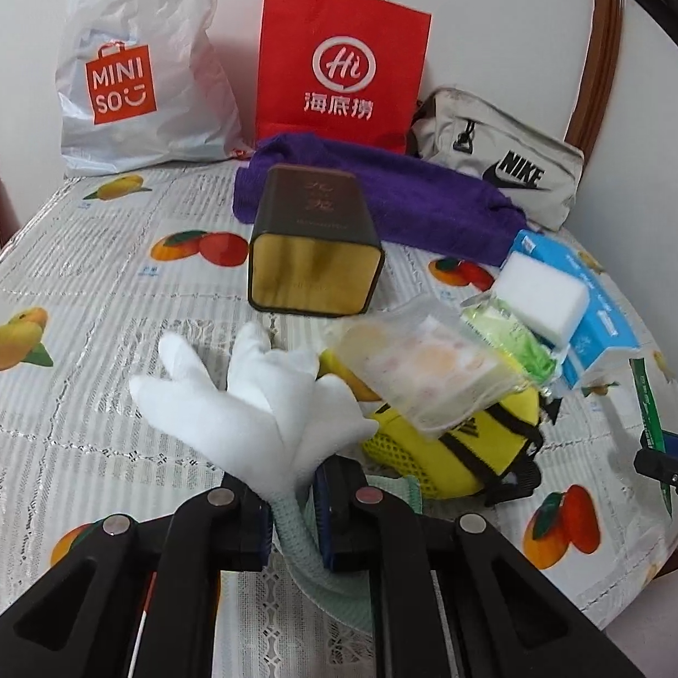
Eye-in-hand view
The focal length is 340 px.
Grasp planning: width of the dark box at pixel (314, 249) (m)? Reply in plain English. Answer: The true width of the dark box at pixel (314, 249) is 0.077 metres.
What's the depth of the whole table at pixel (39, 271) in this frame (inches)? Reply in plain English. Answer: The whole table at pixel (39, 271) is at a depth of 9.2 inches.
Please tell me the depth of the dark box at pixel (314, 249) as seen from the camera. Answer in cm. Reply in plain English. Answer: The dark box at pixel (314, 249) lies at roughly 19.0 centimetres from the camera.
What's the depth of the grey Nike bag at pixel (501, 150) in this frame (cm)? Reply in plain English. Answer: The distance between the lens and the grey Nike bag at pixel (501, 150) is 39.4 centimetres.
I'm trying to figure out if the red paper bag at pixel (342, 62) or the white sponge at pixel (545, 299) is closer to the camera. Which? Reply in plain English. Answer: Of the red paper bag at pixel (342, 62) and the white sponge at pixel (545, 299), the camera is closer to the white sponge.
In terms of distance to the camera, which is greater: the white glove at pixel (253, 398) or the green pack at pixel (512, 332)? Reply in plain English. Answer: Between the white glove at pixel (253, 398) and the green pack at pixel (512, 332), the greater distance from the camera belongs to the green pack.
